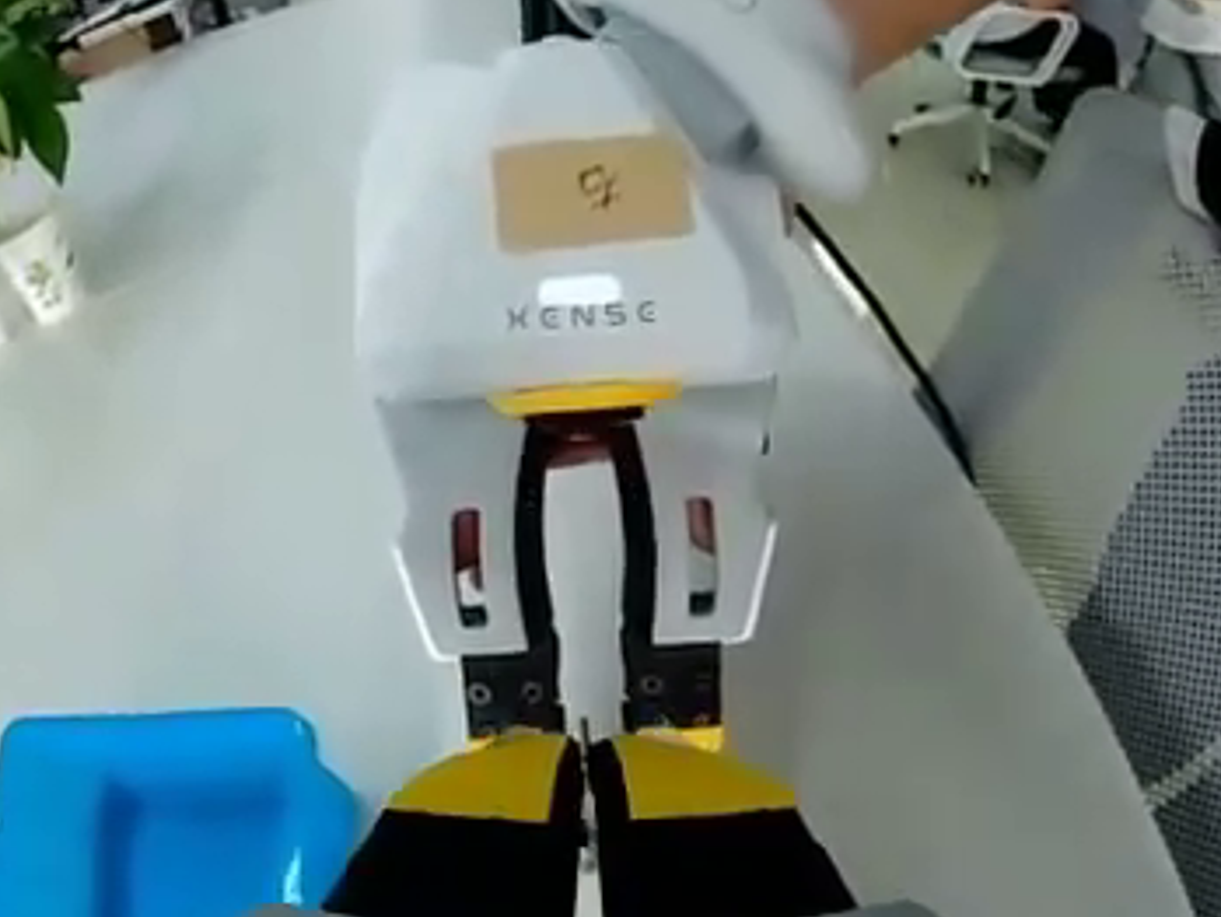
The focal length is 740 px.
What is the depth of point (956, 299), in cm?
151.9
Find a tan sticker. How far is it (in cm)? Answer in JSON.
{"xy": [596, 190], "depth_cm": 9.3}
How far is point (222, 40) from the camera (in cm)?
120.2
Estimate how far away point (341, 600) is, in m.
0.269
